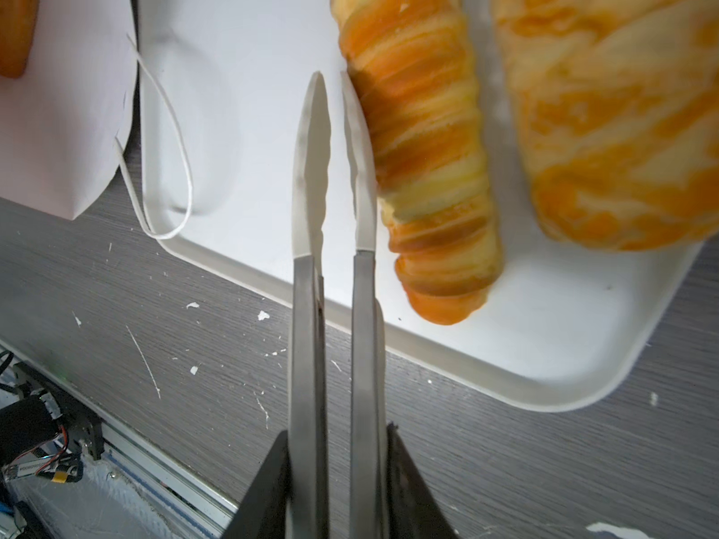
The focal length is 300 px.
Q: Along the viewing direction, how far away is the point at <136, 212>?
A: About 24.1 cm
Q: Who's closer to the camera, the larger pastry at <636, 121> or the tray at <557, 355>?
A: The larger pastry
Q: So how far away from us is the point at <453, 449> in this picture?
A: About 18.5 cm
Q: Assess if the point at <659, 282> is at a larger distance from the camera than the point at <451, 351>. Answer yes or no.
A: No
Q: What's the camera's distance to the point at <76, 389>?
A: About 36.5 cm
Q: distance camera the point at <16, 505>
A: About 53.2 cm
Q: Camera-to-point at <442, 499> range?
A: About 19.5 cm
